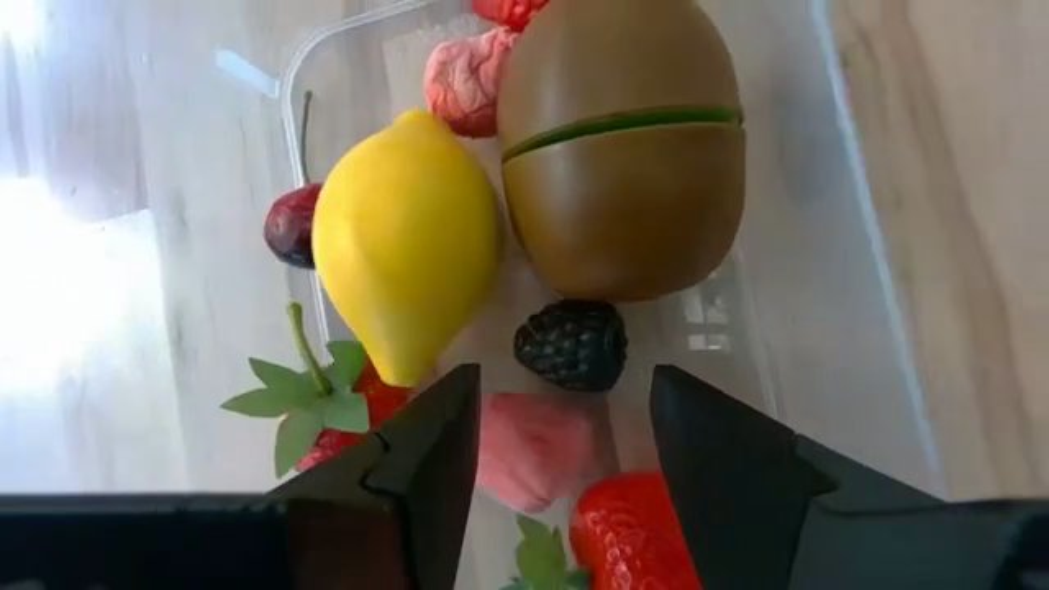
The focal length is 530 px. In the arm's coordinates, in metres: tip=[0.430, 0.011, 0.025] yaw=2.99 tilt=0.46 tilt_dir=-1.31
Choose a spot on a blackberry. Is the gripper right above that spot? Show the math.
Blackberry: pixel (569, 341)
Going straight down, the gripper lands at: (584, 387)
Error right in the picture ≈ -0.004 m
Error up in the picture ≈ 0.011 m
Picture right, in the arm's axes = (cos(yaw), sin(yaw)) = (cos(2.99), sin(2.99)) = (-0.989, 0.151)
Picture up, in the arm's axes = (-sin(yaw), cos(yaw)) = (-0.151, -0.989)
Move = error right × picture right + error up × picture up = -0.004 × (-0.989, 0.151) + 0.011 × (-0.151, -0.989) = (0.002, -0.011) m
Goal = tip + move = (0.430, 0.011) + (0.002, -0.011) = (0.432, 0.000) m
Length of the move = √(0.002² + (-0.011)²) = 0.011 m
Lined up (within 0.02 m)? 0.011 < 0.02, so yes
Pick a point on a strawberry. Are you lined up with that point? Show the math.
Strawberry: pixel (625, 531)
Going straight down, the gripper lands at: (584, 387)
Error right in the picture ≈ 0.009 m
Error up in the picture ≈ -0.032 m
Picture right, in the arm's axes = (cos(yaw), sin(yaw)) = (cos(2.99), sin(2.99)) = (-0.989, 0.151)
Picture up, in the arm's axes = (-sin(yaw), cos(yaw)) = (-0.151, -0.989)
Move = error right × picture right + error up × picture up = 0.009 × (-0.989, 0.151) + (-0.032) × (-0.151, -0.989) = (-0.004, 0.033) m
Goal = tip + move = (0.430, 0.011) + (-0.004, 0.033) = (0.426, 0.044) m
Length of the move = √((-0.004)² + 0.033²) = 0.033 m
Lined up (within 0.02 m)? 0.033 ≥ 0.02, so no
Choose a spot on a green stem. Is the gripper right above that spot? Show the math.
Green stem: pixel (318, 377)
Going straight down, the gripper lands at: (584, 387)
Error right in the picture ≈ -0.076 m
Error up in the picture ≈ 0.001 m
Picture right, in the arm's axes = (cos(yaw), sin(yaw)) = (cos(2.99), sin(2.99)) = (-0.989, 0.151)
Picture up, in the arm's axes = (-sin(yaw), cos(yaw)) = (-0.151, -0.989)
Move = error right × picture right + error up × picture up = -0.076 × (-0.989, 0.151) + 0.001 × (-0.151, -0.989) = (0.075, -0.012) m
Goal = tip + move = (0.430, 0.011) + (0.075, -0.012) = (0.505, -0.001) m
Length of the move = √(0.075² + (-0.012)²) = 0.076 m
Lined up (within 0.02 m)? 0.076 ≥ 0.02, so no
